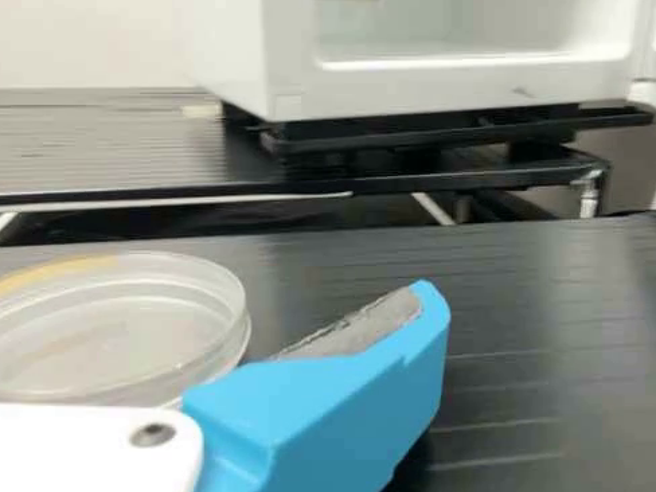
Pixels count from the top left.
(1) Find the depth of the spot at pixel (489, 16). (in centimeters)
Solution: 63.3 centimeters.
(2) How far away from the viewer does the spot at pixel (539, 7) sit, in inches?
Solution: 22.1 inches.
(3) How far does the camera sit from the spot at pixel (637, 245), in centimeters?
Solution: 29.0 centimeters.
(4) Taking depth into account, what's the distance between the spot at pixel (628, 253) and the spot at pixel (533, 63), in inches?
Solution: 8.0 inches.
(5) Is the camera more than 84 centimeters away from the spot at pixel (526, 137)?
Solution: No.
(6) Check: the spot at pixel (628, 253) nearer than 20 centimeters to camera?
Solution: No.
